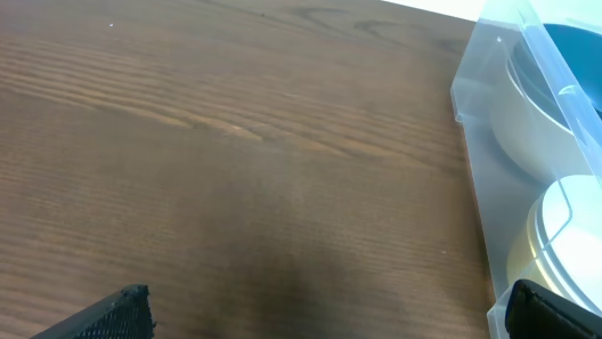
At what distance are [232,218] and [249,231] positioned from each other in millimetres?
15

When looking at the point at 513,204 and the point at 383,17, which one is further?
the point at 383,17

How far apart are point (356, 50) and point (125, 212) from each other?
317 mm

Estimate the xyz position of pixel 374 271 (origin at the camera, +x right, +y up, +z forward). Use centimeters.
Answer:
(5.0, -6.9, 24.9)

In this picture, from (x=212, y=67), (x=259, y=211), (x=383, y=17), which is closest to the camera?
(x=259, y=211)

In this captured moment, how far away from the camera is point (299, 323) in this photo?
0.718 ft

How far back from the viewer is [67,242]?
0.763 ft

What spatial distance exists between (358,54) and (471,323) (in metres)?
0.318

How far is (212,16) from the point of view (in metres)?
0.443

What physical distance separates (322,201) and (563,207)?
0.156 meters

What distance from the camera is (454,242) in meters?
0.275

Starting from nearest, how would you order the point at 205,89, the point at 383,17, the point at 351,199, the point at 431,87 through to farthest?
the point at 351,199, the point at 205,89, the point at 431,87, the point at 383,17

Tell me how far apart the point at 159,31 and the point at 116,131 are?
15.8 centimetres

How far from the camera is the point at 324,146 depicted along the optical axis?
32.3 cm

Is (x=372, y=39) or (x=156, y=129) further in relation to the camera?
(x=372, y=39)

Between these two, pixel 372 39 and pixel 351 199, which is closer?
pixel 351 199

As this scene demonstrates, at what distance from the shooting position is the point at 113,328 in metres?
0.086

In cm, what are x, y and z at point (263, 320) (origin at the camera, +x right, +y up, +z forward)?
(-2.1, -8.8, 21.7)

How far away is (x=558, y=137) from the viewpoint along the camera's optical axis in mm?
204

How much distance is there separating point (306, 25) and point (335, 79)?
114mm

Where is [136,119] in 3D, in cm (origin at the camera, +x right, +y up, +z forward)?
(-13.5, 4.1, 31.1)

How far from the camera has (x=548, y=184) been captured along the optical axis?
21.2 centimetres

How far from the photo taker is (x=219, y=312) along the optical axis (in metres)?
0.217
